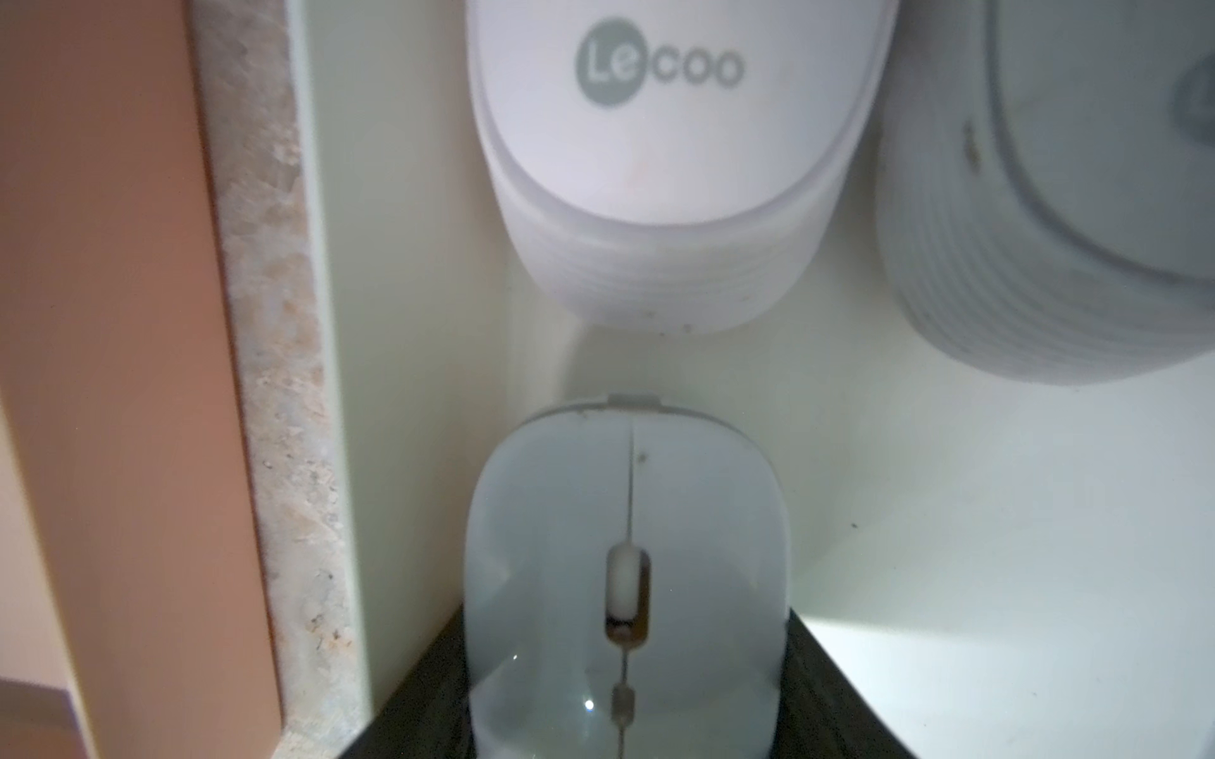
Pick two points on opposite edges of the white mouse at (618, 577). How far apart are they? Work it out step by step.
True size: about 5.6 cm
Edges: (464, 577), (788, 577)
Size in the image = 788 - 464 = 324 px
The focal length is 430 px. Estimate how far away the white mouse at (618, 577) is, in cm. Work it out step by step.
Depth = focal length * true size / size in the image = 430 * 5.6 / 324 = 7.4 cm
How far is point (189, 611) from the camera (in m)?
0.099
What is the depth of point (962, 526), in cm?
9.3
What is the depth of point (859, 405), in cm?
9.0
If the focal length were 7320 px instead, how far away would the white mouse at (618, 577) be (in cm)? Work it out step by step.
Depth = focal length * true size / size in the image = 7320 * 5.6 / 324 = 126.5 cm
